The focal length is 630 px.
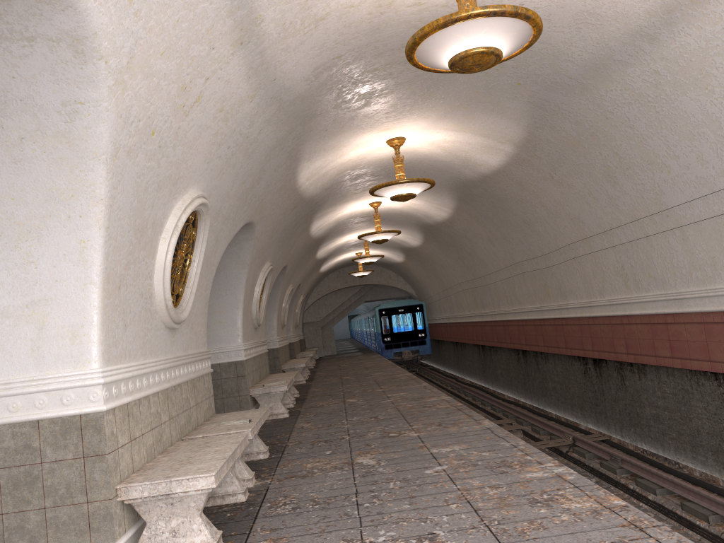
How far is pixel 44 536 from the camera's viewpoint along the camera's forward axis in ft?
12.2

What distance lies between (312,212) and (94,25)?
30.5 ft

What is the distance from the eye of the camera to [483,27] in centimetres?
428

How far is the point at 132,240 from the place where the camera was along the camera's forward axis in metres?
4.33

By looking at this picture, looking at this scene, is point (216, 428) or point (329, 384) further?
point (329, 384)

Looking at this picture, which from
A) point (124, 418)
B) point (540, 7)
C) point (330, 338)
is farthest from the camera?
point (330, 338)

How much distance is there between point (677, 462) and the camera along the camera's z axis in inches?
317

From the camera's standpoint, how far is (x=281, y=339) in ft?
55.5

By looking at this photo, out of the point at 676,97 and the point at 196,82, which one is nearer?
the point at 196,82

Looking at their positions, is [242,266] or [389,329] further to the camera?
[389,329]

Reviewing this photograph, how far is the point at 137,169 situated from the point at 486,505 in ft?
10.5

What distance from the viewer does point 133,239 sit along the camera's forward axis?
4.36 meters

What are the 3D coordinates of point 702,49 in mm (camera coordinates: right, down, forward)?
(2819, -1841, 5192)

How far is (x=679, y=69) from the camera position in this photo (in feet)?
18.3

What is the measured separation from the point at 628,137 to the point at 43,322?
609cm

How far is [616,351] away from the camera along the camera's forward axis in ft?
30.8

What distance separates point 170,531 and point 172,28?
9.91 ft

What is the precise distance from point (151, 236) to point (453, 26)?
2.66 metres

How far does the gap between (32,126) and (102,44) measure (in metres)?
0.69

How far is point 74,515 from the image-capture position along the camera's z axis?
3747mm

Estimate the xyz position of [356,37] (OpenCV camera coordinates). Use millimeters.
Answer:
(-48, -2125, 5703)

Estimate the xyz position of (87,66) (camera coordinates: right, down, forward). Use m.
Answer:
(-1.37, -1.03, 3.14)

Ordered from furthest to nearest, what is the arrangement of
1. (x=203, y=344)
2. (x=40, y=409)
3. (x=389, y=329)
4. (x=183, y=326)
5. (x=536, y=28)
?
1. (x=389, y=329)
2. (x=203, y=344)
3. (x=183, y=326)
4. (x=536, y=28)
5. (x=40, y=409)
